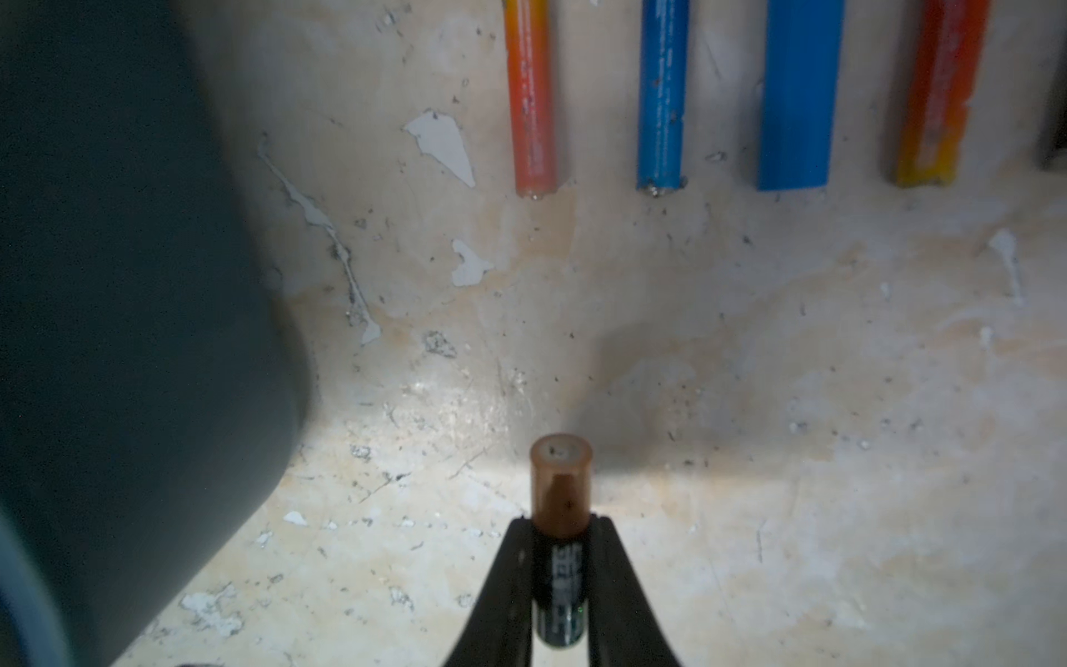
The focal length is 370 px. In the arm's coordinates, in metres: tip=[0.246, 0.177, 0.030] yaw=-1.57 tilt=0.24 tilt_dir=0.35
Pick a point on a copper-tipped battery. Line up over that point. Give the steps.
Copper-tipped battery: pixel (553, 517)
Going straight down, the gripper lands at: (545, 541)
Gap right in the image ≈ 0.002 m
Gap up in the image ≈ 0.016 m
Image right, in the arm's axes = (cos(yaw), sin(yaw)) = (cos(-1.57), sin(-1.57)) = (0.001, -1.000)
Image up, in the arm's axes = (-sin(yaw), cos(yaw)) = (1.000, 0.001)
Move = gap right × image right + gap up × image up = 0.002 × (0.001, -1.000) + 0.016 × (1.000, 0.001) = (0.016, -0.002) m
New position = tip + move = (0.246, 0.177) + (0.016, -0.002) = (0.262, 0.175) m
Distance to move = √(0.016² + (-0.002)²) = 0.016 m
Lined up before the move (within 0.02 m)? 0.016 < 0.02, so yes
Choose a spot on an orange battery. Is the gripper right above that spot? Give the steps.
Orange battery: pixel (528, 38)
Going straight down, the gripper lands at: (545, 541)
Gap right in the image ≈ -0.006 m
Gap up in the image ≈ 0.108 m
Image right, in the arm's axes = (cos(yaw), sin(yaw)) = (cos(-1.57), sin(-1.57)) = (0.001, -1.000)
Image up, in the arm's axes = (-sin(yaw), cos(yaw)) = (1.000, 0.001)
Move = gap right × image right + gap up × image up = -0.006 × (0.001, -1.000) + 0.108 × (1.000, 0.001) = (0.108, 0.006) m
New position = tip + move = (0.246, 0.177) + (0.108, 0.006) = (0.354, 0.183) m
Distance to move = √(0.108² + 0.006²) = 0.108 m
Lined up (within 0.02 m)? 0.108 ≥ 0.02, so no
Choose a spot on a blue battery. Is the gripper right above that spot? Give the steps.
Blue battery: pixel (657, 24)
Going straight down, the gripper lands at: (545, 541)
Gap right in the image ≈ 0.021 m
Gap up in the image ≈ 0.110 m
Image right, in the arm's axes = (cos(yaw), sin(yaw)) = (cos(-1.57), sin(-1.57)) = (0.001, -1.000)
Image up, in the arm's axes = (-sin(yaw), cos(yaw)) = (1.000, 0.001)
Move = gap right × image right + gap up × image up = 0.021 × (0.001, -1.000) + 0.110 × (1.000, 0.001) = (0.110, -0.021) m
New position = tip + move = (0.246, 0.177) + (0.110, -0.021) = (0.356, 0.156) m
Distance to move = √(0.110² + (-0.021)²) = 0.112 m
Lined up (within 0.02 m)? 0.112 ≥ 0.02, so no
